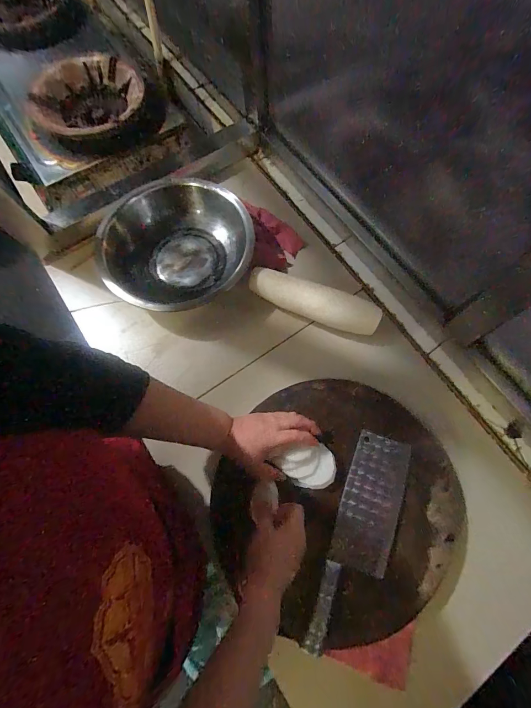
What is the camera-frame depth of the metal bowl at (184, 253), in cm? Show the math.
Edges: (95, 244), (255, 244)
Real span across the view ≈ 31.0 cm
Span in the image = 255 − 95 = 160 px
Focal length ≈ 330 px
Distance from the camera = focal length × real span ÷ span in the image = 330 × 31.0 ÷ 160 = 63.9 cm
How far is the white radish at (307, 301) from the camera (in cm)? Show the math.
Edges: (248, 279), (380, 323)
Real span across the view ≈ 26.0 cm
Span in the image = √((380 − 248)² + (323 − 279)²) = 139 px
Distance from the camera = focal length × real span ÷ span in the image = 330 × 26.0 ÷ 139 = 61.7 cm
